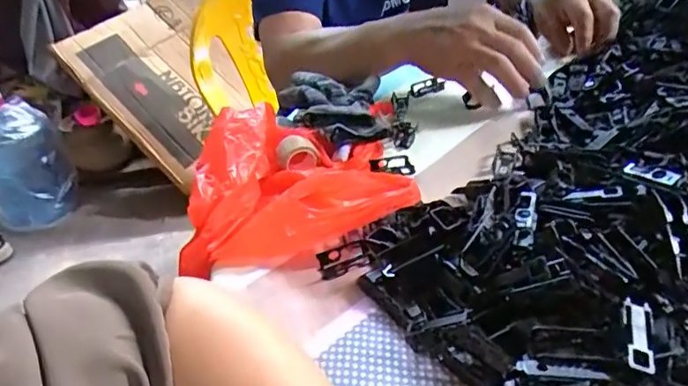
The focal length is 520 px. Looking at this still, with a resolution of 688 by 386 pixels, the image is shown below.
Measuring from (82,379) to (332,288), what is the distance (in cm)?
17.7

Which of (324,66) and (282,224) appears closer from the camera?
(282,224)

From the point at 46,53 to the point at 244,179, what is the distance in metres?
2.05

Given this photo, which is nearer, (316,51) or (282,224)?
(282,224)

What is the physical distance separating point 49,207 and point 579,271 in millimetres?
2147

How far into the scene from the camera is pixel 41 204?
201.7 centimetres

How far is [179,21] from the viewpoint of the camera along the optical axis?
88.39 inches

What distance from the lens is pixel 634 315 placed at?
0.28 m

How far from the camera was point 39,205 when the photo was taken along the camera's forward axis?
6.613 ft

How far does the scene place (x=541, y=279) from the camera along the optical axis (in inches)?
12.16

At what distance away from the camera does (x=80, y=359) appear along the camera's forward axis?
22.2 cm

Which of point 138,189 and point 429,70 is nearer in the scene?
point 429,70

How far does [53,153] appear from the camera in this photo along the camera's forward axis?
203.7cm

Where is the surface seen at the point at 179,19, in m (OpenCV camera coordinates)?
(-0.705, -0.743, 2.236)

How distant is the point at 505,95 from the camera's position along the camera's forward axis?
0.58 m

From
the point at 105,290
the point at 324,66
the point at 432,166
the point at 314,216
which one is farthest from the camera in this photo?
the point at 324,66

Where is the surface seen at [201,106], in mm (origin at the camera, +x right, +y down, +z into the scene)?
(-561, -342, 2052)

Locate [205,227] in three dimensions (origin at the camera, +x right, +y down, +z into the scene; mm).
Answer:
(-111, 28, 419)

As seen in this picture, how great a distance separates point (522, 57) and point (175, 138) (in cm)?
184.8

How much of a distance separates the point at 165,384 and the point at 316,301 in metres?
0.13

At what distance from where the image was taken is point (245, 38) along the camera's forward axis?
1482 millimetres

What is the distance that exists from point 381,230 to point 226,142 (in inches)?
6.53

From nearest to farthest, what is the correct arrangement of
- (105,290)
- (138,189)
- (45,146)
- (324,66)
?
(105,290) < (324,66) < (45,146) < (138,189)
